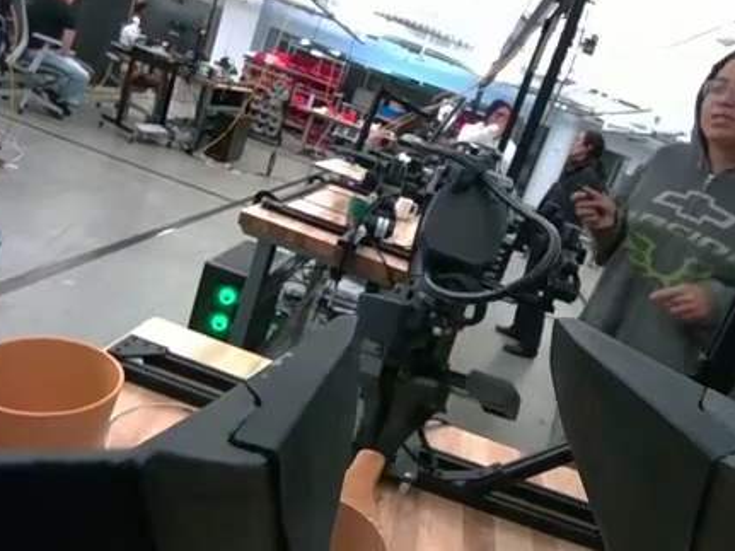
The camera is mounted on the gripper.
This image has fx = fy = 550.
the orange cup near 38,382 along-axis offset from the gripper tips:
18.7 cm
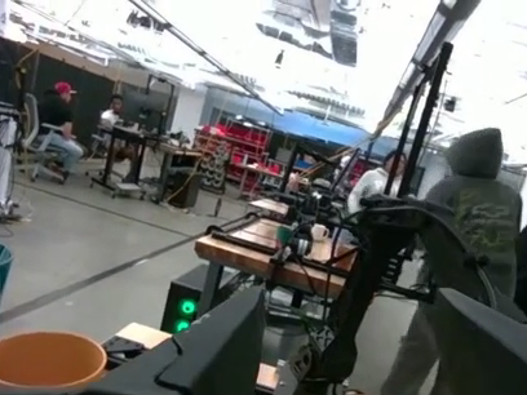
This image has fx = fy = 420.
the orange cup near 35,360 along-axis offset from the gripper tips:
17.3 cm
